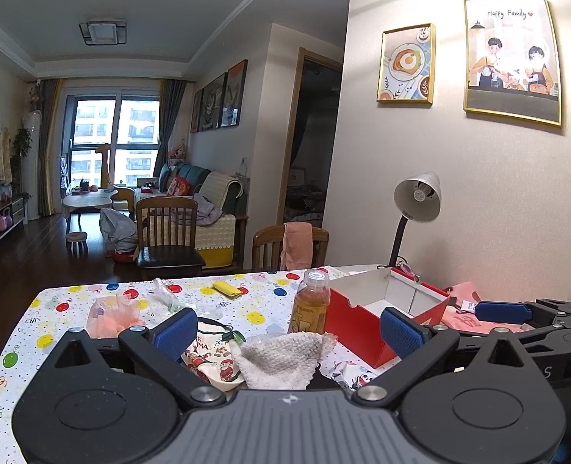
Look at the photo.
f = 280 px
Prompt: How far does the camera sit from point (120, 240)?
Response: 89.0in

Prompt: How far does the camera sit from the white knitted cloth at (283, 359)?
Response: 16.8in

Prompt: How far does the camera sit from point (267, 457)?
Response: 1.4in

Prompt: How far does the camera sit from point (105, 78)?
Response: 134.3in

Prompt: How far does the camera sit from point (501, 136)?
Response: 27.4in

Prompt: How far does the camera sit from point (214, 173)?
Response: 104.8in

